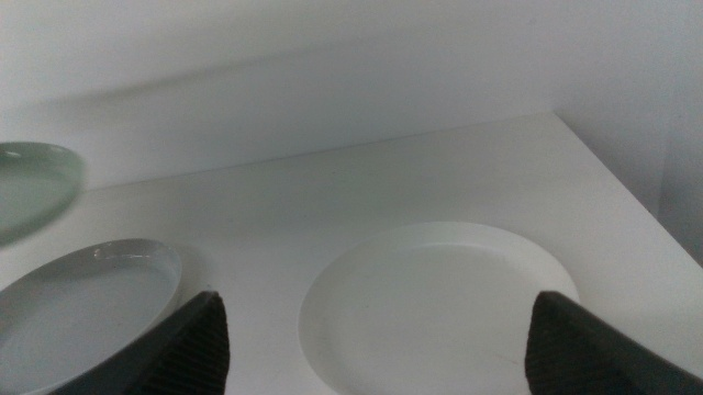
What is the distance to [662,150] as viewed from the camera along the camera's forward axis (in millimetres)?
636

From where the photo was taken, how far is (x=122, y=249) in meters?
0.495

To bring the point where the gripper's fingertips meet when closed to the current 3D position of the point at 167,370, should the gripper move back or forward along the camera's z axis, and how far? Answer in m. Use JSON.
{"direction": "back", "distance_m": 0.033}

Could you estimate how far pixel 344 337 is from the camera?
0.341m

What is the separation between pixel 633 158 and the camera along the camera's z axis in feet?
2.107

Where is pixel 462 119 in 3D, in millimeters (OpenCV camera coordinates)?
(148, -101, 619)

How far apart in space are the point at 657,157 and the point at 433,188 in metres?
0.341

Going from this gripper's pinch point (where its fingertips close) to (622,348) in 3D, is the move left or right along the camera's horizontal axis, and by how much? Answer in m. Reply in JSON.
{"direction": "right", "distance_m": 0.042}

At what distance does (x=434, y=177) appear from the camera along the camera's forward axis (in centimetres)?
52.6

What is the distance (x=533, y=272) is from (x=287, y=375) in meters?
0.185

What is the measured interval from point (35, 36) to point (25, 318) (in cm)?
33.3

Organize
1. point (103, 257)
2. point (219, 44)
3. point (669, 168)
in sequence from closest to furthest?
point (103, 257) → point (219, 44) → point (669, 168)

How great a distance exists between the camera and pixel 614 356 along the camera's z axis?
0.086 metres

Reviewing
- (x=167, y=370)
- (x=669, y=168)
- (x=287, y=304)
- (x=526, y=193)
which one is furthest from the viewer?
(x=669, y=168)

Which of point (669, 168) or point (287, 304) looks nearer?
point (287, 304)

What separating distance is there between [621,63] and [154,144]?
22.69 inches

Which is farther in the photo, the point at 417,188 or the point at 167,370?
the point at 417,188

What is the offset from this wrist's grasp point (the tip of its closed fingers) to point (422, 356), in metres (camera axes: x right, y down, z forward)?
(0.042, 0.067, 0.197)

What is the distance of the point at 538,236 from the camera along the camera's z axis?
1.321 ft

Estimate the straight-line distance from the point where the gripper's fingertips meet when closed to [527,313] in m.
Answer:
0.241

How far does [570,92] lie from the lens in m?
0.601

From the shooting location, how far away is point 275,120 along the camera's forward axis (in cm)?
62.1

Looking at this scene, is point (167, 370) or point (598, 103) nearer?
point (167, 370)

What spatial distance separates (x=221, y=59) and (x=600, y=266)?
45.2 centimetres

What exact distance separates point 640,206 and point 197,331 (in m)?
0.416

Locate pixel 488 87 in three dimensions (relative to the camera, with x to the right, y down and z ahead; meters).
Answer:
(0.173, -0.136, 0.599)

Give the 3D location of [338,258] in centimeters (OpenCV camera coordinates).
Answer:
(-0.4, 4.7, 40.0)
